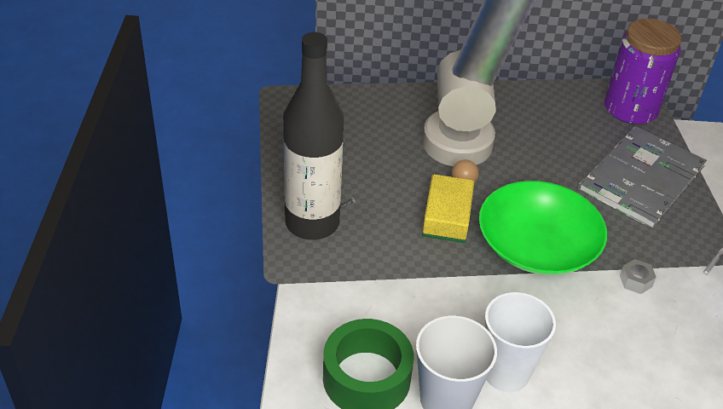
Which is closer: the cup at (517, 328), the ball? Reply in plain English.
Of the cup at (517, 328) and the ball, the shallower in depth is the cup.
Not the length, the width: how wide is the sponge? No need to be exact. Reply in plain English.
From the image, the width of the sponge is estimated at 6 centimetres.
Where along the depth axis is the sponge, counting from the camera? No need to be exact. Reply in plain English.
The sponge sits 128 centimetres from the camera.
